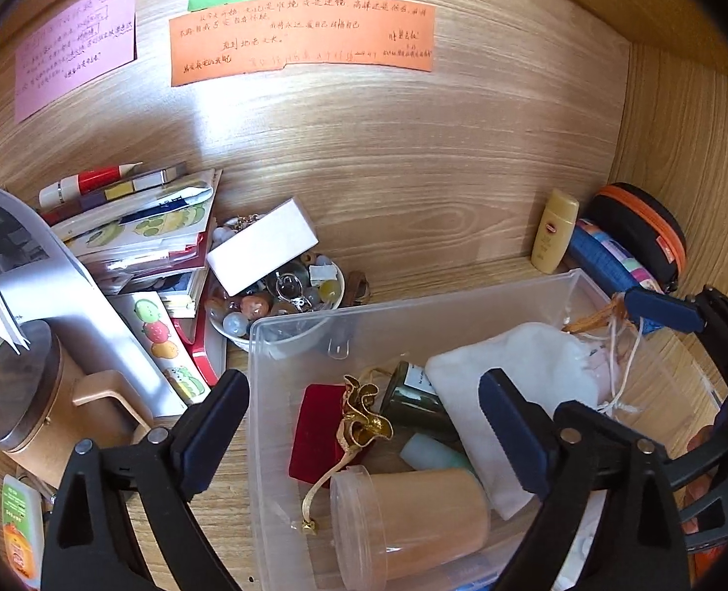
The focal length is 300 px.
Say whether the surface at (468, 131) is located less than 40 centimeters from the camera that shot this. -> yes
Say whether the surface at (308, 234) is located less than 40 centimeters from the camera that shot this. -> yes
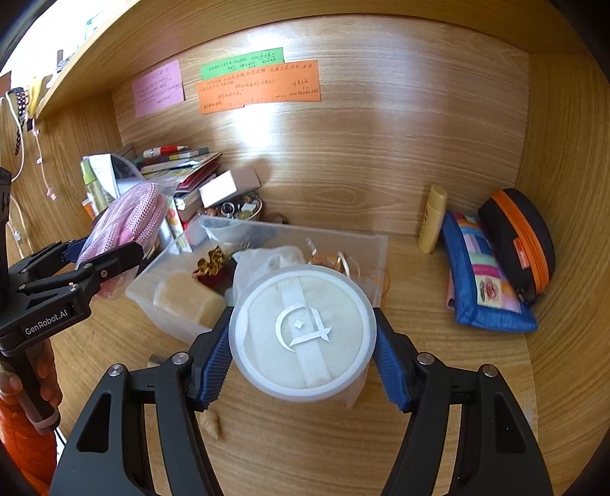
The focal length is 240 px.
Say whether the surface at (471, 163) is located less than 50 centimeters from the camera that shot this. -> yes
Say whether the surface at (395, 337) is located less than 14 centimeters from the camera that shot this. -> yes
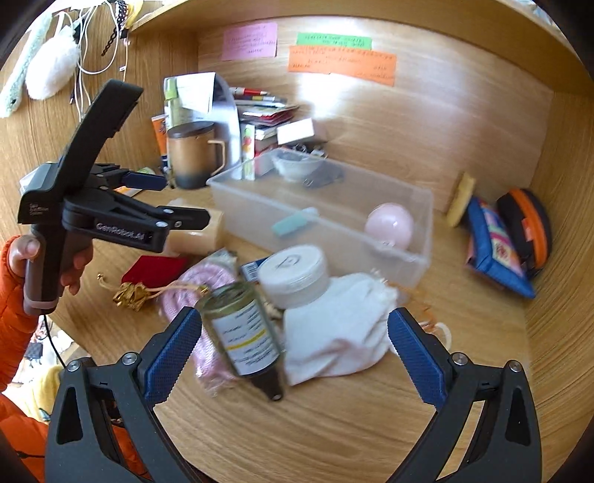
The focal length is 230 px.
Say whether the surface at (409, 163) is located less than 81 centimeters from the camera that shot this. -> yes
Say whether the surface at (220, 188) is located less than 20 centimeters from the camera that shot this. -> no
